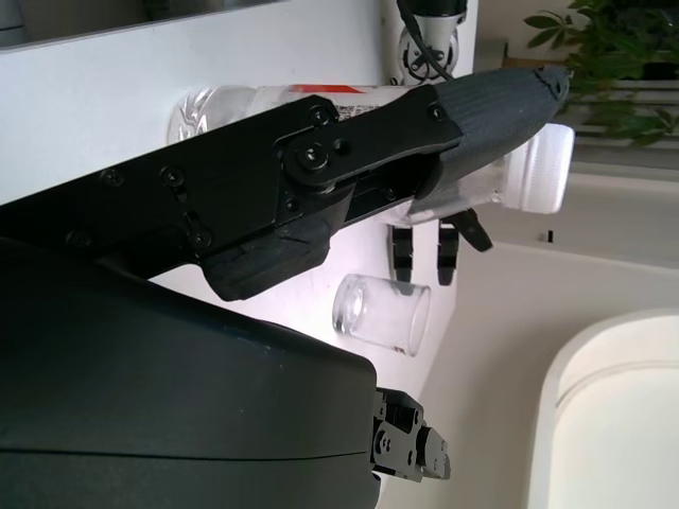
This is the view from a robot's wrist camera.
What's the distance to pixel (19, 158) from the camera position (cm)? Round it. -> 15 cm
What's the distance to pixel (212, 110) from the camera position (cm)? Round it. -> 21 cm
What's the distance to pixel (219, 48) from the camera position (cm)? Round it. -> 23 cm
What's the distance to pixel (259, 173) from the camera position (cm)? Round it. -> 8 cm
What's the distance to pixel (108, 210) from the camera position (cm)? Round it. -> 7 cm
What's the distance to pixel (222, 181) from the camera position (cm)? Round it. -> 7 cm
